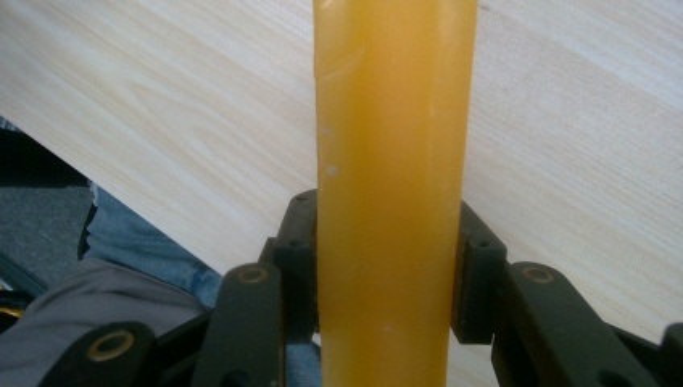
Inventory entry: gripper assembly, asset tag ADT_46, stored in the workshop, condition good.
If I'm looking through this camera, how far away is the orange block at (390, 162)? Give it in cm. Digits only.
7
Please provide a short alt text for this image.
A black gripper holds a long yellow-orange object over a pale wooden tabletop.
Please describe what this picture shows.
A dark two-fingered gripper is positioned around a long, smooth, yellow-orange object above a light wood-grain surface, with part of a seated person's clothing visible at the lower left.
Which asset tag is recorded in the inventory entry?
ADT_46
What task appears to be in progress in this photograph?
Gripping an object above a table
